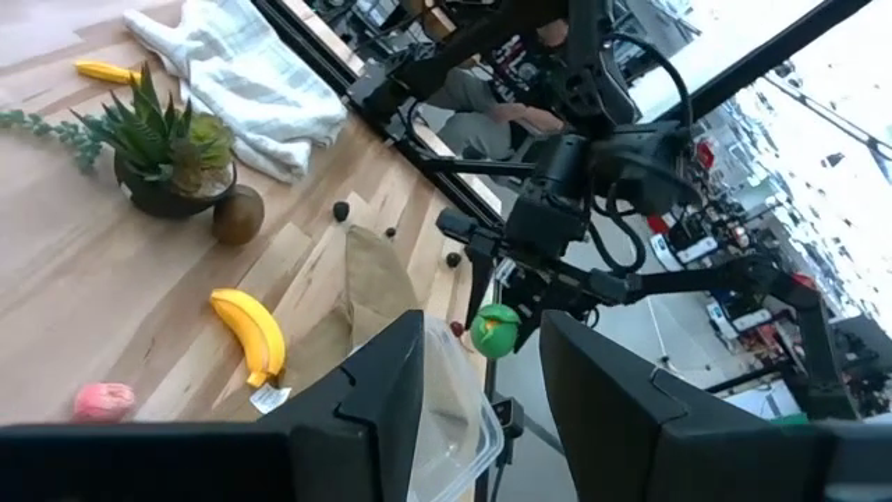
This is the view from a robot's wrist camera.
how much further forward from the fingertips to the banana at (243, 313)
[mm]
The banana at (243, 313) is 278 mm ahead.
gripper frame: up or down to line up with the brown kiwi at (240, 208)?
Go down.
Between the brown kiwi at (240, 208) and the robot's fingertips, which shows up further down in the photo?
The robot's fingertips are further down in the photo.
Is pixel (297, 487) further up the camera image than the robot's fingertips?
No.
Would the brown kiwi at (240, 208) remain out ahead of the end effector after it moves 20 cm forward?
Yes
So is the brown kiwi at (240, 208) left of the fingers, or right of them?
I'd say left.
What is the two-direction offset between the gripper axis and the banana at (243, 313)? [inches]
It's 8.0 in to the left and 5.4 in down in the gripper's frame.
